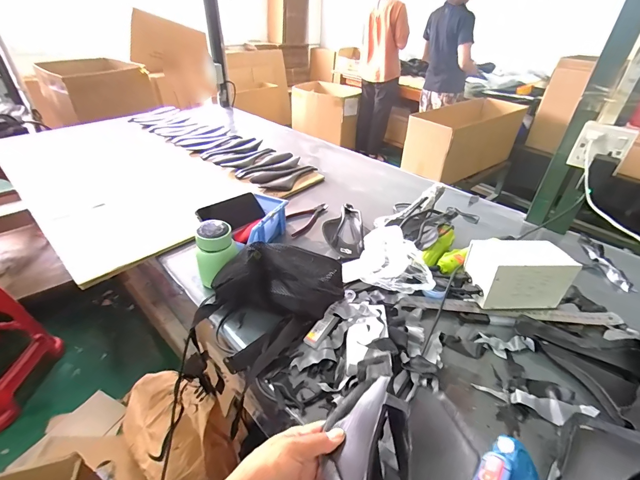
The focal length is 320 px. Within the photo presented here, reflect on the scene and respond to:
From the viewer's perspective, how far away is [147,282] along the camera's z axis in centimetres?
155.7

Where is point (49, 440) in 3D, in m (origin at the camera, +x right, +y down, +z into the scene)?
(-0.993, 0.735, 1.188)

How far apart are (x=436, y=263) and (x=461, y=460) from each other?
0.422 metres

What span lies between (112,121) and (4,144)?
18.69 inches

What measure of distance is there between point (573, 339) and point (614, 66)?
0.547 metres

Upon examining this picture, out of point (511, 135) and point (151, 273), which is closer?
point (151, 273)

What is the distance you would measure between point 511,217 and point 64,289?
200.4 cm

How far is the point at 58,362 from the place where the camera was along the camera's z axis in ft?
5.109

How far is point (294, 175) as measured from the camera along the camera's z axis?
105.2 cm

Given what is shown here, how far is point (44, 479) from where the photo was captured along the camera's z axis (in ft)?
2.148

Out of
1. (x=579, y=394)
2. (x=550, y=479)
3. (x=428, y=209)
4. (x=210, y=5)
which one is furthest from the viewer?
(x=210, y=5)

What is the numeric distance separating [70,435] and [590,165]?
1.810m

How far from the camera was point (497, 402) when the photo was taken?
1.509 ft

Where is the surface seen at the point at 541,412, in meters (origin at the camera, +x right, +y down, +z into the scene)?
(0.304, 0.237, 0.444)

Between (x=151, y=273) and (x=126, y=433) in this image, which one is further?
(x=151, y=273)

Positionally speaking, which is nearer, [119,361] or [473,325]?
[473,325]

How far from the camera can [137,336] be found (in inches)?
61.25

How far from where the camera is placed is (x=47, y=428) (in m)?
1.216

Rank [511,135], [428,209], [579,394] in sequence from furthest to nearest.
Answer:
[511,135] > [428,209] > [579,394]

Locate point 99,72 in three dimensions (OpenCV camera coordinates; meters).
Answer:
(-1.504, -1.145, 2.208)

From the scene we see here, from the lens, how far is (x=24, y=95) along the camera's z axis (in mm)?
1992

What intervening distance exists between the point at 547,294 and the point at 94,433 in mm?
1543

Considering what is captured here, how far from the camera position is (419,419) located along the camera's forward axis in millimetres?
322
